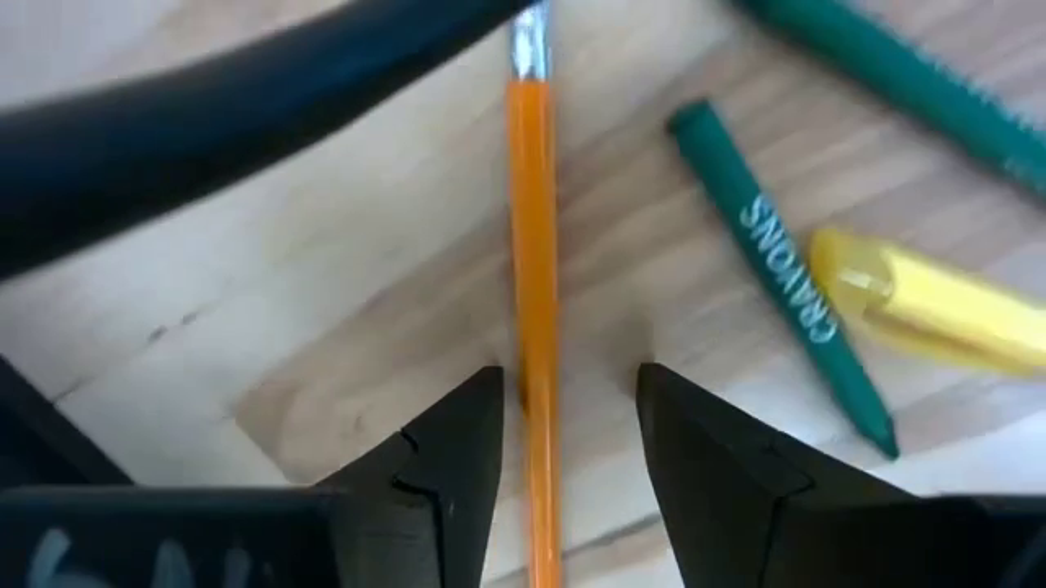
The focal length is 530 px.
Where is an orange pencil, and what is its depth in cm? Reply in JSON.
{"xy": [531, 294], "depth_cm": 9.8}
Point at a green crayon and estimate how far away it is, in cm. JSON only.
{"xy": [785, 311], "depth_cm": 9.9}
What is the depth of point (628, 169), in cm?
9.3
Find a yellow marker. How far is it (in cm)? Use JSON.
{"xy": [932, 294], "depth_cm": 9.3}
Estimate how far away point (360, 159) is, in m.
0.093
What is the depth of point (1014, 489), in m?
0.120
